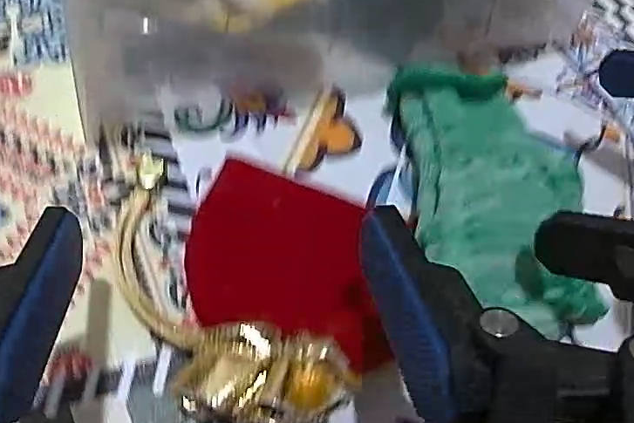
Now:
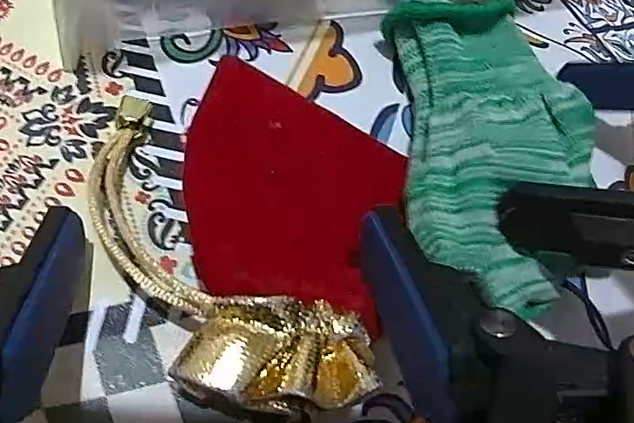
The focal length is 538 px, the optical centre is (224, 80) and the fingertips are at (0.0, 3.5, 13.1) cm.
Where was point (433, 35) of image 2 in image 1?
[437, 99]
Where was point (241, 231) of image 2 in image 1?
[248, 290]
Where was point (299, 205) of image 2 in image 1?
[303, 271]
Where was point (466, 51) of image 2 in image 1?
[467, 115]
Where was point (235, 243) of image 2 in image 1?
[241, 299]
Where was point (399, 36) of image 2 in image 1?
[404, 100]
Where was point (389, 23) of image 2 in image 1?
[393, 91]
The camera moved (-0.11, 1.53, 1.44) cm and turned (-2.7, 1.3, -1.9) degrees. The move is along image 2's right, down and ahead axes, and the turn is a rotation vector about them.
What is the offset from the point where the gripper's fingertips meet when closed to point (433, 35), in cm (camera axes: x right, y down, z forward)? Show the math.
Same point in image 1: (437, 99)
Lens distortion: too large to triangulate
Estimated depth ≈ 16.5 cm
Right of the camera ≈ 6.8 cm
Down from the camera ≈ -1.5 cm
From the fingertips = (right, down, depth) - fingertips = (6.8, -1.5, 16.5) - (0.0, 3.5, 13.1) = (6.8, -5.0, 3.4) cm
If I closed now, would that point be between the fingertips? no
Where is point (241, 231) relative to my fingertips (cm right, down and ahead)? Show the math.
Same point in image 1: (248, 290)
Lens distortion: too large to triangulate
Estimated depth ≈ 12.5 cm
Right of the camera = (x - centre x) × depth / focal length = (241 - 224) × 12.5 / 538 = 0.4 cm
Down from the camera = (y - centre y) × depth / focal length = (231 - 80) × 12.5 / 538 = 3.5 cm
From the fingertips = (right, down, depth) - fingertips = (0.4, 3.5, 12.5) - (0.0, 3.5, 13.1) = (0.4, 0.0, -0.6) cm
If I closed now, would that point be between the fingertips? yes
